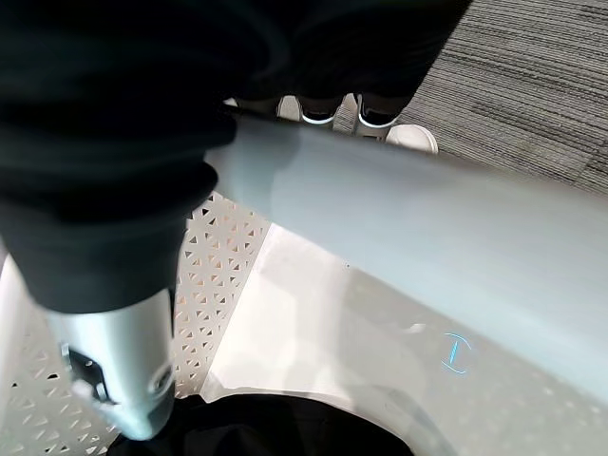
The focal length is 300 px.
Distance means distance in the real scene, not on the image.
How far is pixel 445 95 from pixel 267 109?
63.8 centimetres

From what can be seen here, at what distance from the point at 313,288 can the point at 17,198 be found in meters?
0.256

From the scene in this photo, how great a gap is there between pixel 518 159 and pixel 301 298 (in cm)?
48.9

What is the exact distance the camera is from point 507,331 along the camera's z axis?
6.8 centimetres

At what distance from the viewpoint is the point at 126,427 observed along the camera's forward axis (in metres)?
0.087

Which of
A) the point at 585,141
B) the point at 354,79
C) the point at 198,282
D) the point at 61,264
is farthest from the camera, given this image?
the point at 585,141

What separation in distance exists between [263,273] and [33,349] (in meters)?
0.195

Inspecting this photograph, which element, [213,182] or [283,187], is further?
[283,187]

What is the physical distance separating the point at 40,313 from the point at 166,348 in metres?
0.098

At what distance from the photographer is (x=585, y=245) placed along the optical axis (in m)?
0.058

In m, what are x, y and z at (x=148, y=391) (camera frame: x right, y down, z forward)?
(-0.038, 0.040, 0.081)

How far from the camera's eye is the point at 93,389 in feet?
0.246

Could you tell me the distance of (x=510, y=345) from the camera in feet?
0.231

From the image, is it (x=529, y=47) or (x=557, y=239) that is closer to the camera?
(x=557, y=239)

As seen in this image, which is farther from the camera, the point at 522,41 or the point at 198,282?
the point at 522,41

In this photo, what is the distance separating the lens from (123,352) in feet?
0.230

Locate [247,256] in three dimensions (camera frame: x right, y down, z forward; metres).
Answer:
(-0.043, 0.014, 0.306)

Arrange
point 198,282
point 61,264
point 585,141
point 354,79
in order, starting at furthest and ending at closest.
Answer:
point 585,141 → point 198,282 → point 354,79 → point 61,264

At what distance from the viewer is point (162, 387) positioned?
0.287 feet

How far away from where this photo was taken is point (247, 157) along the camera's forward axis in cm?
9.5

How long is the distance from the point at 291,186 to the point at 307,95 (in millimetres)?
25

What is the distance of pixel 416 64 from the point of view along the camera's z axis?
0.247 feet

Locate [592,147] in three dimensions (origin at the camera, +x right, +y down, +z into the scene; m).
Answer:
(0.476, -0.150, 0.466)
